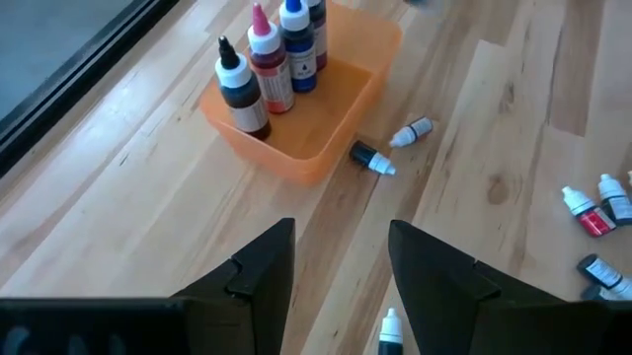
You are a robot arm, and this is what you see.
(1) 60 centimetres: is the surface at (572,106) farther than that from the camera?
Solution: No
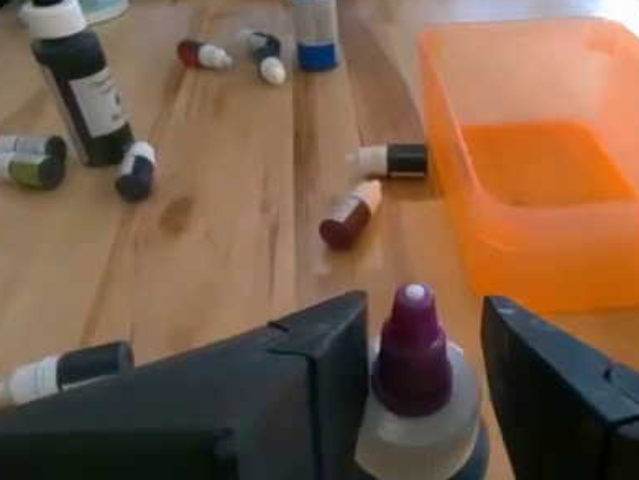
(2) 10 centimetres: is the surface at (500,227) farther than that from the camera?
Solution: Yes
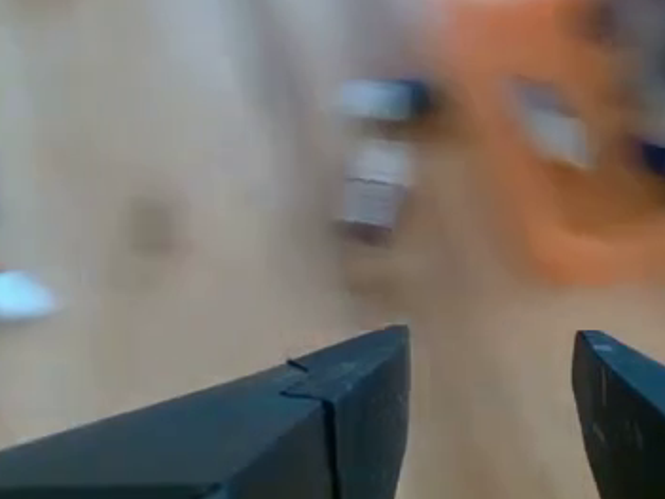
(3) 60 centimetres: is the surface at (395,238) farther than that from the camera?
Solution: No
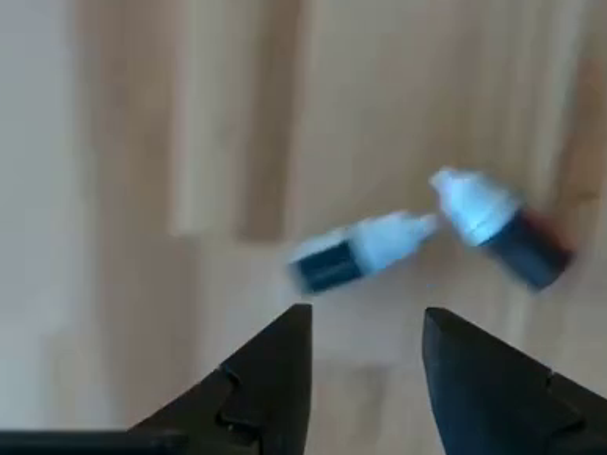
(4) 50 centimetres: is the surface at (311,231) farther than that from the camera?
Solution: No
